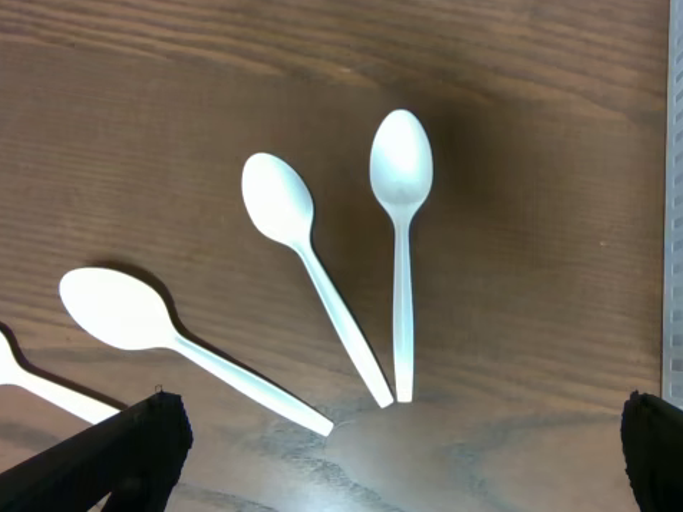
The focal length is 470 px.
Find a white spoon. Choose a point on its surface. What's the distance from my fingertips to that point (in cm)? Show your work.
Where the fingertips would meet: pixel (395, 419), depth ≈ 9.5 cm
White spoon: pixel (401, 151), depth ≈ 27.8 cm
Forward = object depth − fingertip depth = 27.8 − 9.5 = 18.3 cm
Right of the fingertips ≈ 0.1 cm
Down from the fingertips ≈ -9.5 cm
Straight-line distance = √(forward² + right² + down²) = √(18.3² + 0.1² + (-9.5)²) = 20.6 cm
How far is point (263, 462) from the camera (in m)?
0.252
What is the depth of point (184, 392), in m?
0.258
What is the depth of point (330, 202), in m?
0.280
